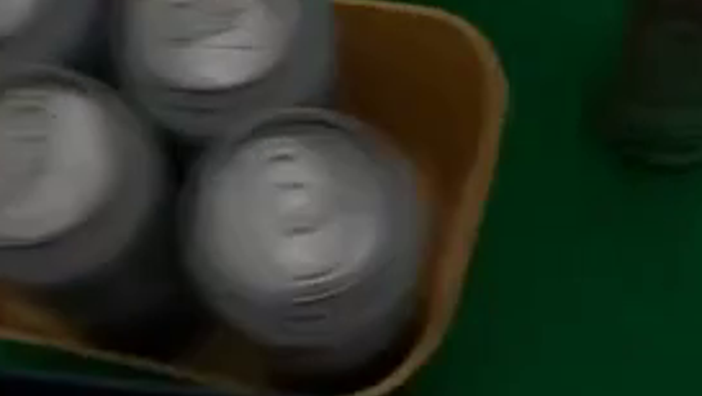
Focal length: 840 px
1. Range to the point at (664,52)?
About 11.2 inches.
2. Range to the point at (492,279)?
About 13.5 inches.
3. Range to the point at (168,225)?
About 9.8 inches.
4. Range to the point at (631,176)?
About 14.2 inches.
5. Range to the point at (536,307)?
About 13.3 inches.
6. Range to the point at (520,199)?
About 14.1 inches.
